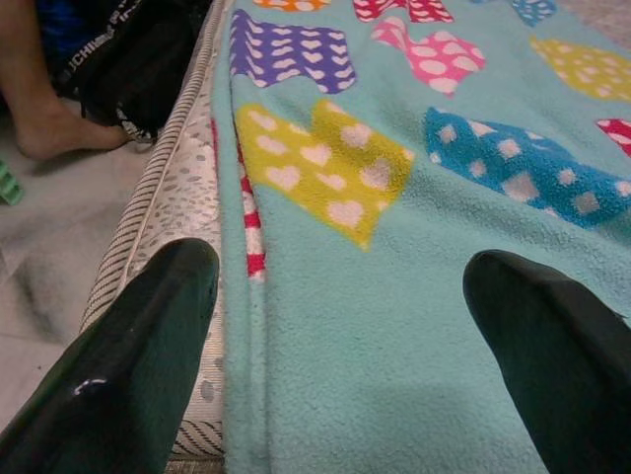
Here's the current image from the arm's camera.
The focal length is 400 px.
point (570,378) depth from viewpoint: 2.6 in.
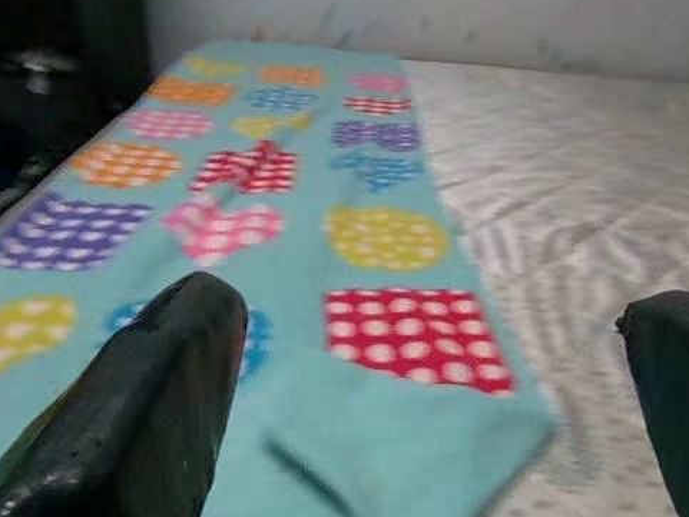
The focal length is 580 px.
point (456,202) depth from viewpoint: 28.3 in.
